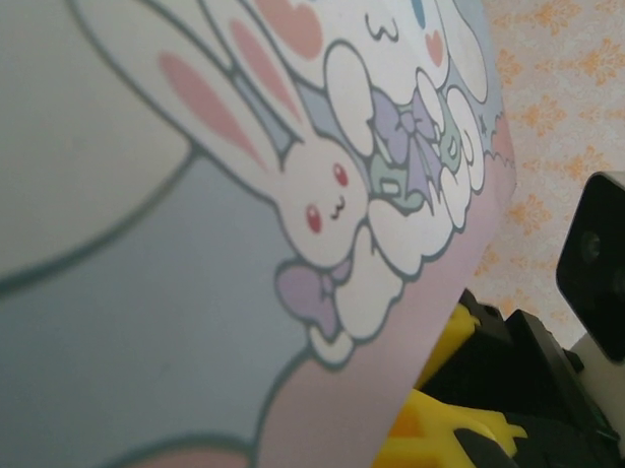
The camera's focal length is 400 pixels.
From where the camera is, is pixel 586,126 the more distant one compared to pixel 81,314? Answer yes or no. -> Yes.
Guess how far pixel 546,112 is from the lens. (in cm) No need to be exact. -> 58 centimeters.
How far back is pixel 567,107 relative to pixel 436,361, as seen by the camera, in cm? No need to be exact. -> 42 centimeters.
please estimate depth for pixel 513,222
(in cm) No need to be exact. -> 60 centimeters.
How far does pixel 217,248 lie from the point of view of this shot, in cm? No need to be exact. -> 4 centimeters.
